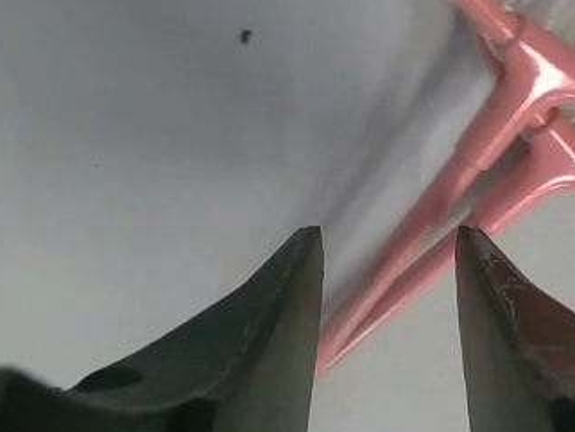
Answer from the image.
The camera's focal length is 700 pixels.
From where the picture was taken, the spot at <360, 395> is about 19.9 cm away.
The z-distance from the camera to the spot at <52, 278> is 18.6 cm.
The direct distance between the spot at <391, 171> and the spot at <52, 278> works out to 8.9 cm.
